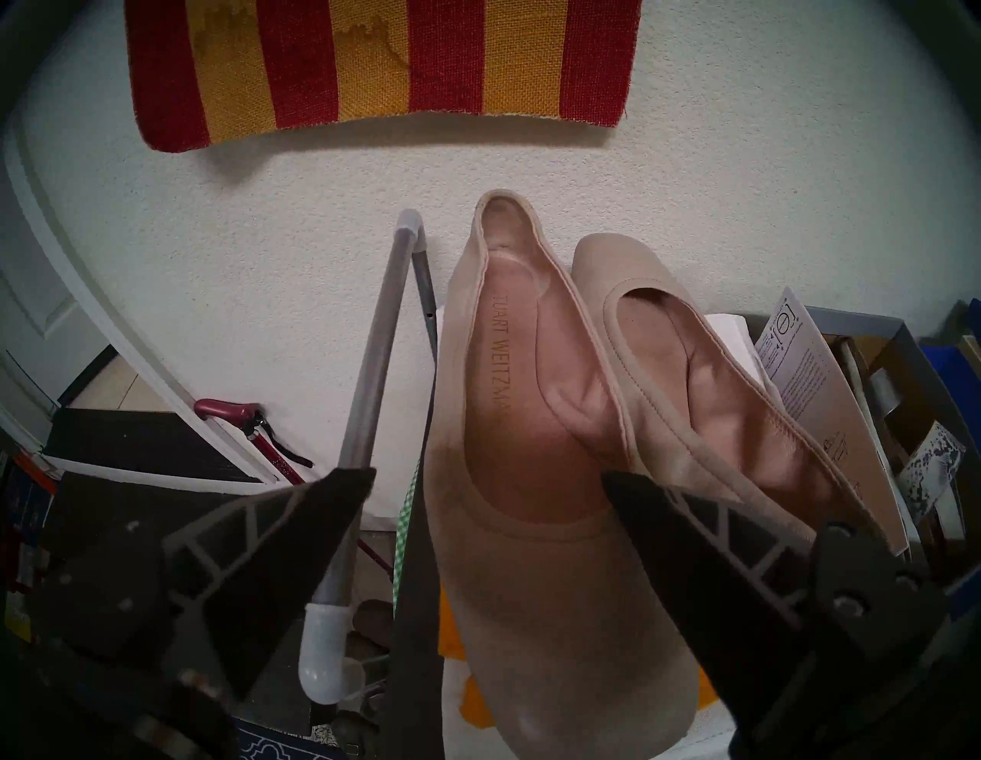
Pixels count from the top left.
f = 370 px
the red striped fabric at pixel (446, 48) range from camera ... 208 mm
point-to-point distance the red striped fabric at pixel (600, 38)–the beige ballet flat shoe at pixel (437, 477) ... 273 mm
